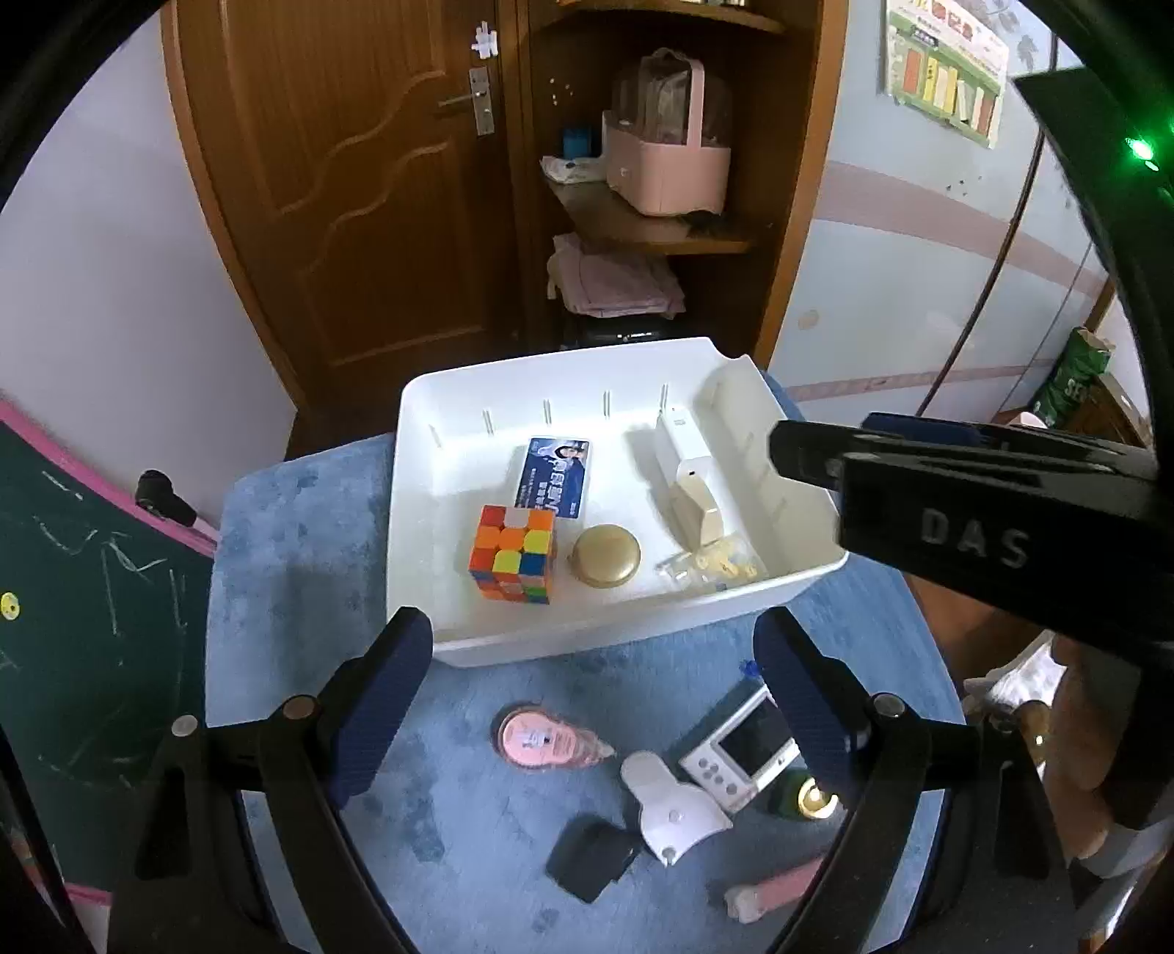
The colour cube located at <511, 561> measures six centimetres across.
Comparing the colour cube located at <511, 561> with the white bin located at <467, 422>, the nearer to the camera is the colour cube.
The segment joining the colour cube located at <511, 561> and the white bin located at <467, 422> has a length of seventeen centimetres.
